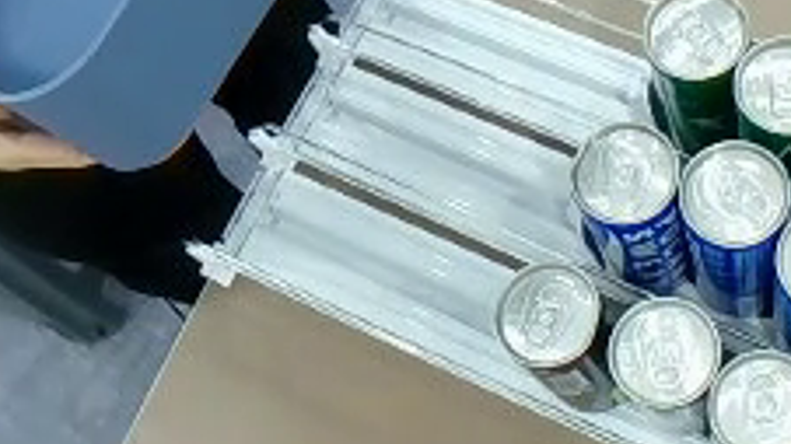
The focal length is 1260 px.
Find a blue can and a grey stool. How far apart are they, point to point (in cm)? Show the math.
Blue can: at (628, 166), depth ≈ 58.6 cm
Grey stool: at (92, 316), depth ≈ 167.3 cm
Offset across the image ≈ 69.9 cm
Depth offset = 167.3 − 58.6 = 108.7 cm
Straight-line distance = √(offset across the image² + depth offset²) = √(69.9² + 108.7²) = 129.2 cm
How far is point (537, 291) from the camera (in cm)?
59.1
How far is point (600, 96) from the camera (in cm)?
74.3
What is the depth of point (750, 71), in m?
0.584
